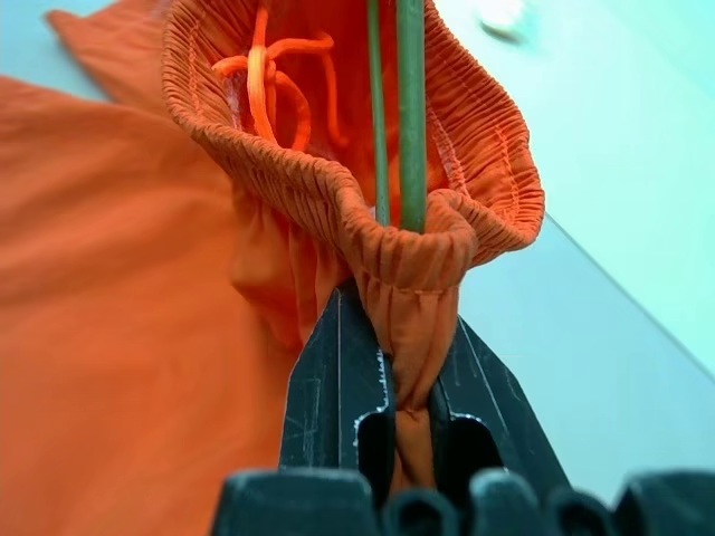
the waistband at (403,269) distance from lens (inches): 2.5
pixel (420,136) depth (from camera) (inches): 2.9
depth reading for pixel (463,424) (inches): 2.4
spatial distance the waistband at (403,269) to pixel (420,136) (inches): 1.0
pixel (178,179) camera depth (inches): 9.6
pixel (139,187) depth estimate (inches): 9.2
